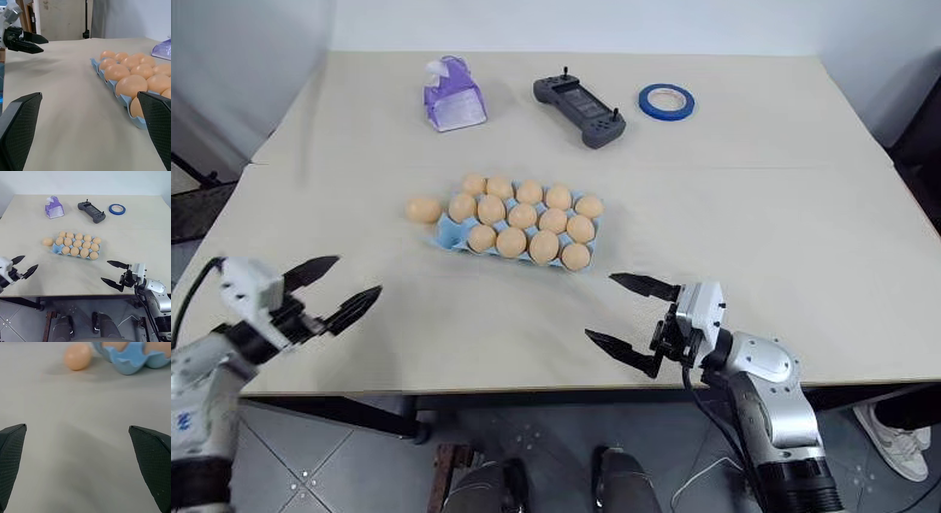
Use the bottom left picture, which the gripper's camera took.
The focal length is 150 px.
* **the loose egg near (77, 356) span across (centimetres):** 5
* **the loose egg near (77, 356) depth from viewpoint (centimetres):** 23
